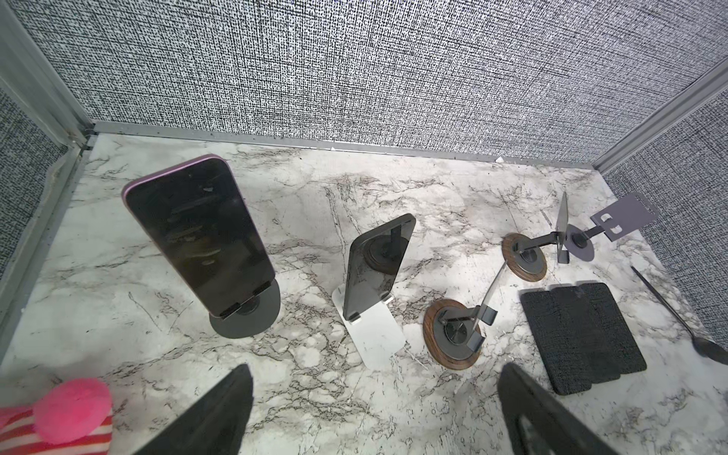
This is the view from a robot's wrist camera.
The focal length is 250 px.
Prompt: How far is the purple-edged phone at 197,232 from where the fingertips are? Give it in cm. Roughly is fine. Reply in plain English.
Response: From the fingertips, the distance to the purple-edged phone at 197,232 comes to 20 centimeters.

